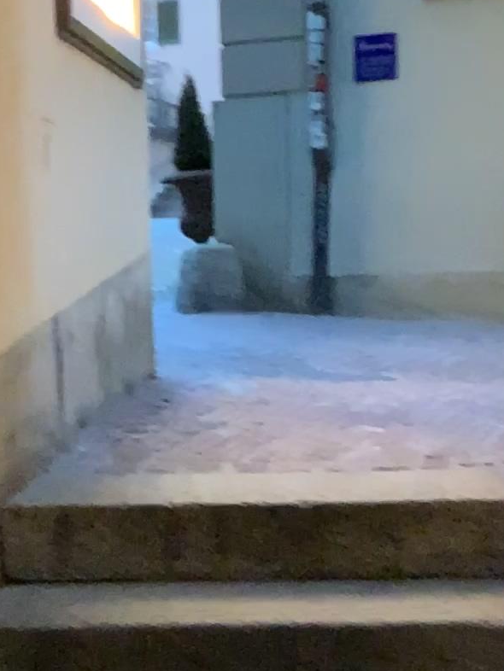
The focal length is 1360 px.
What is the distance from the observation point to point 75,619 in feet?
8.45

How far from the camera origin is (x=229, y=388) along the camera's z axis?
430cm

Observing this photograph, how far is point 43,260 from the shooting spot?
323 cm

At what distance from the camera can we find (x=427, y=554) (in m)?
2.81

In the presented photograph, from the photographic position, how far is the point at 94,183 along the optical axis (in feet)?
12.1

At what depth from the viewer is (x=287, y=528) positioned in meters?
2.85

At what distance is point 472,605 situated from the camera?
8.56 ft

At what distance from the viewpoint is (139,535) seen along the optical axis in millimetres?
2872

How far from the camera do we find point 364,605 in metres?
2.60
